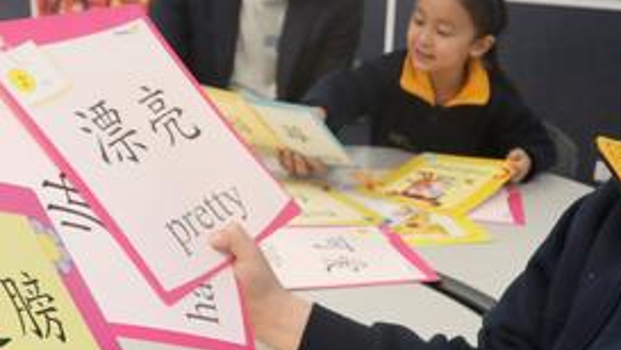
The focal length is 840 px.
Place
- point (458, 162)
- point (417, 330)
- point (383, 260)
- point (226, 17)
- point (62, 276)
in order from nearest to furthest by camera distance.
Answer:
point (62, 276) → point (417, 330) → point (383, 260) → point (458, 162) → point (226, 17)

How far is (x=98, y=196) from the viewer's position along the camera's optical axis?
0.71 m

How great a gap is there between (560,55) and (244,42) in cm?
112

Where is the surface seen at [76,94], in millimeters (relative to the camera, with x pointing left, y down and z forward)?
(201, -68, 744)

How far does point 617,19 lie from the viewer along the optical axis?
8.45 feet

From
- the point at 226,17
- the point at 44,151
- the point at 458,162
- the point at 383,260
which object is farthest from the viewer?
the point at 226,17

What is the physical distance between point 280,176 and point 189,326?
0.75 metres

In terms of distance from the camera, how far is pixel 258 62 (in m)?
2.09

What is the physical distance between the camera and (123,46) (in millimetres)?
806

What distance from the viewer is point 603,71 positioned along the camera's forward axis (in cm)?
262

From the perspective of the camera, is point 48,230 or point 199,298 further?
point 199,298

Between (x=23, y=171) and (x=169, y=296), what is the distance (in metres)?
0.16

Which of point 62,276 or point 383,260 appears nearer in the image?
point 62,276

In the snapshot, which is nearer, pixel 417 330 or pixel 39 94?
pixel 39 94

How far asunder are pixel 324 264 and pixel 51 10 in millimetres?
2752

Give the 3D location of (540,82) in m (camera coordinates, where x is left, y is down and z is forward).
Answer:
(-0.74, -0.29, 2.72)

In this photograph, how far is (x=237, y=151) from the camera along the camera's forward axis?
2.75ft

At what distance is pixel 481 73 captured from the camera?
5.97ft

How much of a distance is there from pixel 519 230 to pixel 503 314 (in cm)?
55

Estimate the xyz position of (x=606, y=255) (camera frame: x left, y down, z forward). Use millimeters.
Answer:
(-242, 66, 676)

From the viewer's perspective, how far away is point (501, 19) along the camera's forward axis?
1.85 metres

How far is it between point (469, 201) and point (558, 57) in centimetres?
146

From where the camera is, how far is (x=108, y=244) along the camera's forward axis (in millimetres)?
733
